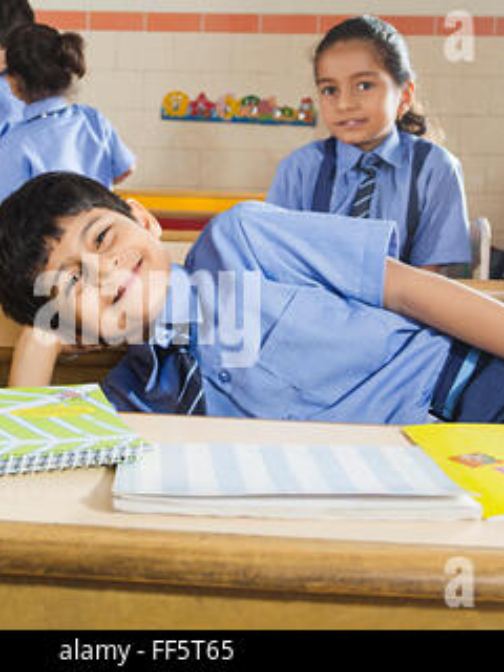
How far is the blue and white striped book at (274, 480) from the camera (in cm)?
70.0
